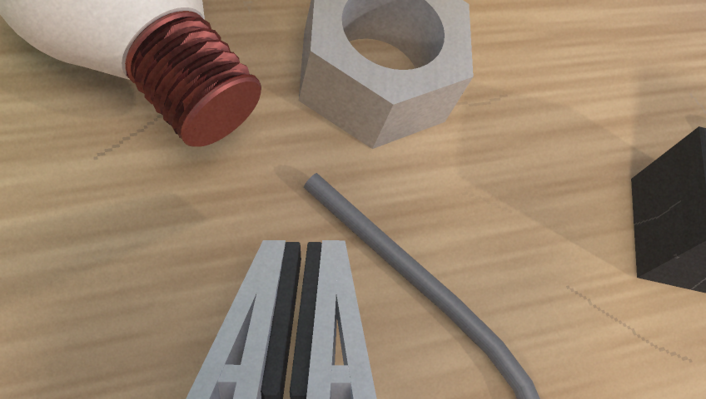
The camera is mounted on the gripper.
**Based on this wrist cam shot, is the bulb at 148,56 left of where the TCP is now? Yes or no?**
Yes

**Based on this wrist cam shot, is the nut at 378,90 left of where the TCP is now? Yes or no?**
No

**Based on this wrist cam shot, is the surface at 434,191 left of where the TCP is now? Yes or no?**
No

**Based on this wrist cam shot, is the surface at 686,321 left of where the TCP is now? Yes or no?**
No

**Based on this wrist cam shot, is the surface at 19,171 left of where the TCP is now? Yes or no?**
Yes

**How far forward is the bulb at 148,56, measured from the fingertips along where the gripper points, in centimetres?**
1.5

